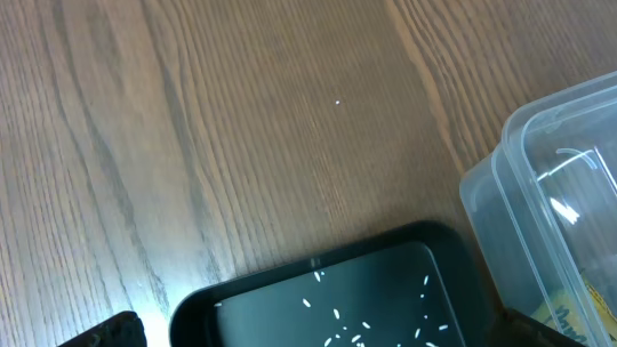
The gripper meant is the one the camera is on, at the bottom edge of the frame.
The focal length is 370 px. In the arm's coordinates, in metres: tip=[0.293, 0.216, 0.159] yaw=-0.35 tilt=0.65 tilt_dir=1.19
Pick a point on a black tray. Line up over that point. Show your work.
Black tray: at (246, 319)
Where the gripper would land: (306, 295)
Error right in the image ≈ -0.042 m
Error up in the image ≈ -0.016 m
Image right, in the arm's axes = (cos(yaw), sin(yaw)) = (cos(-0.35), sin(-0.35)) = (0.939, -0.343)
Image up, in the arm's axes = (-sin(yaw), cos(yaw)) = (0.343, 0.939)
Move = error right * image right + error up * image up = -0.042 * (0.939, -0.343) + (-0.016) * (0.343, 0.939) = (-0.045, -0.001) m
Goal = tip + move = (0.293, 0.216) + (-0.045, -0.001) = (0.248, 0.215) m
Length of the move = sqrt((-0.045)^2 + (-0.001)^2) = 0.045 m
Lined up before moving (within 0.02 m)? 0.045 >= 0.02, so no
